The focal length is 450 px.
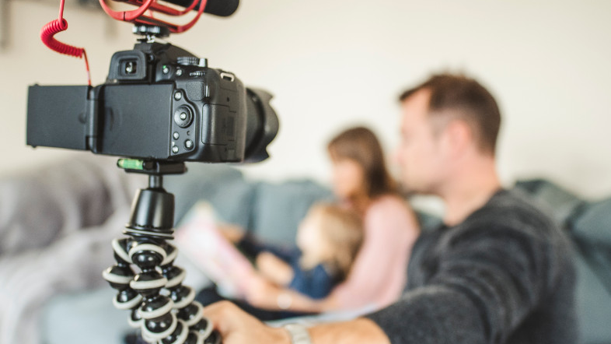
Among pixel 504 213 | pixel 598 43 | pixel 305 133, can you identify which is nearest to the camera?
pixel 504 213

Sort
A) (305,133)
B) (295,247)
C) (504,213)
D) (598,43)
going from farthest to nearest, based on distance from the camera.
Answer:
(305,133) → (295,247) → (598,43) → (504,213)

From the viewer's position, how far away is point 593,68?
1.59 m

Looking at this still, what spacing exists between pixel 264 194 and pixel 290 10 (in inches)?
37.1

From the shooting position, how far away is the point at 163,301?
0.40 m

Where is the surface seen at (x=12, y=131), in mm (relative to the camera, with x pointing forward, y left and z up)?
(1922, 1252, 174)

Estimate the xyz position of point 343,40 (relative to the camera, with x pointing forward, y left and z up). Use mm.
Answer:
(2210, -188, 643)

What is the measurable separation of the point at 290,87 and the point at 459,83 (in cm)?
140

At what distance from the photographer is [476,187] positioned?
3.46 ft

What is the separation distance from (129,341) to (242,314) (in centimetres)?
109

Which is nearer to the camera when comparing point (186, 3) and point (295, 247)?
point (186, 3)

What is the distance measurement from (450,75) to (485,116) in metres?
0.14

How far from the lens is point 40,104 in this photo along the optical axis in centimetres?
45

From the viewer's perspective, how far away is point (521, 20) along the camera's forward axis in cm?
173

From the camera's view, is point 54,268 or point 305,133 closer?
point 54,268

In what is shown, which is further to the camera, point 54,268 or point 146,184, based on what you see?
point 54,268

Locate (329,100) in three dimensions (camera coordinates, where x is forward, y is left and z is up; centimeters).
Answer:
(229, -12, 36)

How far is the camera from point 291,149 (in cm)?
244

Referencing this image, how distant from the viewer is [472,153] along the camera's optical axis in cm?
106

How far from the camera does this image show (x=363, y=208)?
1762 millimetres

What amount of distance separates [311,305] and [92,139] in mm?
1296

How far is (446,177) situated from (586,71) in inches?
36.2

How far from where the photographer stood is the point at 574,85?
1.63 m
